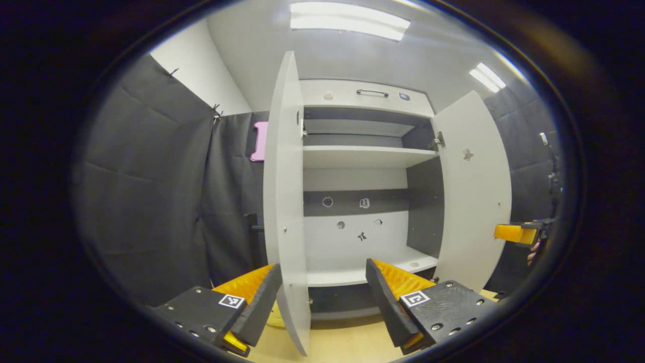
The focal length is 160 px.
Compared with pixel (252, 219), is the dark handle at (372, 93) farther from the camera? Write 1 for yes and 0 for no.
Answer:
0
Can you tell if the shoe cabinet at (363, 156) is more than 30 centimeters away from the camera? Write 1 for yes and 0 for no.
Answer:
1
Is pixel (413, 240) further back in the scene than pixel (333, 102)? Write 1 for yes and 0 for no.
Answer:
1
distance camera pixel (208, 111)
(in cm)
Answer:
The distance from the camera to pixel (208, 111) is 108 centimeters.
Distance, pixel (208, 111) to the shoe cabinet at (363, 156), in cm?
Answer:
Measured point to point, pixel (208, 111) and the shoe cabinet at (363, 156) are 147 centimeters apart.
